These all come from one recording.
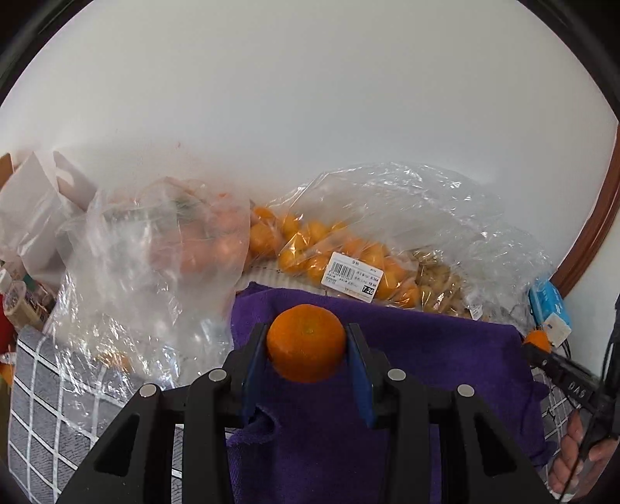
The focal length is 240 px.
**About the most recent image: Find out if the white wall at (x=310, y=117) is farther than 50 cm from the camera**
No

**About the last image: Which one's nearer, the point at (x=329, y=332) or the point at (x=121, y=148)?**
point at (x=329, y=332)

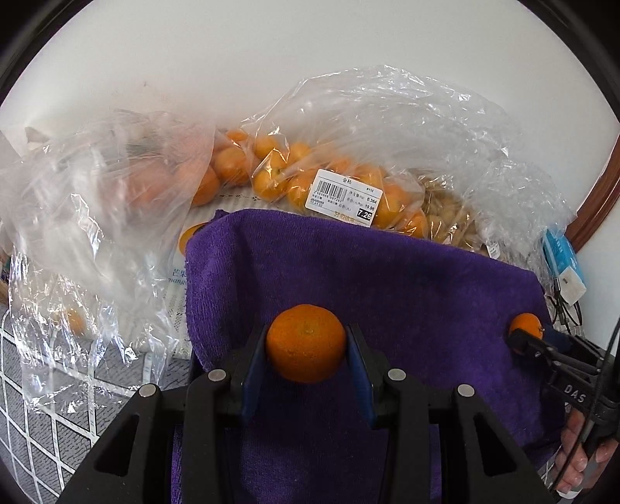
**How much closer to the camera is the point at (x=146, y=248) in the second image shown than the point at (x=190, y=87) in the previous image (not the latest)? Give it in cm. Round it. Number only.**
8

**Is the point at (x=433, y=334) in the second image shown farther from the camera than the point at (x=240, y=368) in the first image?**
Yes

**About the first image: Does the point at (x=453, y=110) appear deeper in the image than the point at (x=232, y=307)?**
Yes

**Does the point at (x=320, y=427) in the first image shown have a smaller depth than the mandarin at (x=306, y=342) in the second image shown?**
No

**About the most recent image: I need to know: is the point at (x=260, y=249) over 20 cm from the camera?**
No

